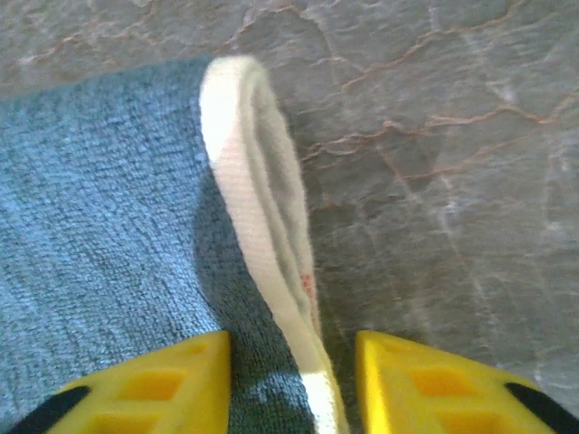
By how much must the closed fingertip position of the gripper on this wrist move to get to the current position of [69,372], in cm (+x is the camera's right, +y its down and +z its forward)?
(-6.8, 1.3, 1.2)

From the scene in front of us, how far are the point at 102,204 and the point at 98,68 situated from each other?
41 mm

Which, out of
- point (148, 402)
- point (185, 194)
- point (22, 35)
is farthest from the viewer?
point (22, 35)

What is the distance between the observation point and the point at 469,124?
0.080 metres

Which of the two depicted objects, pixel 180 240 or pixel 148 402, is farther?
pixel 180 240

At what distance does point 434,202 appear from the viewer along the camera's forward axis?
0.274 feet

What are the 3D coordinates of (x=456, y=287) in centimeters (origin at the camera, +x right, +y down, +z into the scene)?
(3.9, 1.8, 8.4)

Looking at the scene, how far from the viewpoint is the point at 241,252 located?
7.9cm

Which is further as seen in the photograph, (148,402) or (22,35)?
(22,35)

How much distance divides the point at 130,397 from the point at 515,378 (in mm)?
74

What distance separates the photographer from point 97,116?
3.18 inches

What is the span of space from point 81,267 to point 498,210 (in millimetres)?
108

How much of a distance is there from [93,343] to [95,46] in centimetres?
8.4

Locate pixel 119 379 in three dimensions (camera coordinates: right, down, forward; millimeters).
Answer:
(-33, 32, 67)

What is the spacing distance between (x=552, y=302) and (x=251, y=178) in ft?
0.242

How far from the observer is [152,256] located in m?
0.090

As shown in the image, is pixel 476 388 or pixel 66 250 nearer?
pixel 476 388

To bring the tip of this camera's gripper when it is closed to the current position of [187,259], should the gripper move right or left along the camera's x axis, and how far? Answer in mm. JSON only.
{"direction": "left", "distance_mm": 26}

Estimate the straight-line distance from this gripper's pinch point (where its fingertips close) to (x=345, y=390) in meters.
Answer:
0.018

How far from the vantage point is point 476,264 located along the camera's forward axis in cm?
8.3

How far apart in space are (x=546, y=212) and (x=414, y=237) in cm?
2.9

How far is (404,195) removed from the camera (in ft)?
0.278

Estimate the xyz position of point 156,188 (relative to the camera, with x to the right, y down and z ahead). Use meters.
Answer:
(-0.032, -0.006, 0.083)

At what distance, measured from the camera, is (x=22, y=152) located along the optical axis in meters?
0.088

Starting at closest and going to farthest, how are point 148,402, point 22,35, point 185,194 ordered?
point 148,402
point 185,194
point 22,35

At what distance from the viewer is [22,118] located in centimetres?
8.6
